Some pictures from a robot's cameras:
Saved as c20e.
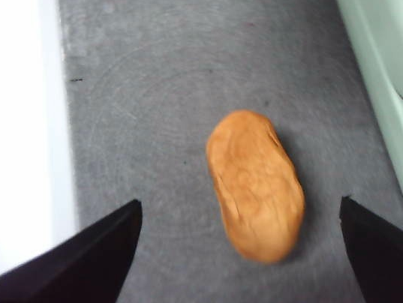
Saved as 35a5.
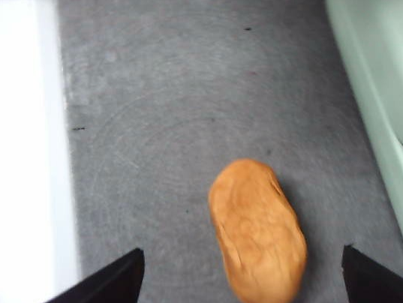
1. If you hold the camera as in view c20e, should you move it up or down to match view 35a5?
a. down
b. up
b
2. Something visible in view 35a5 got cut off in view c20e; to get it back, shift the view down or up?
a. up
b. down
a
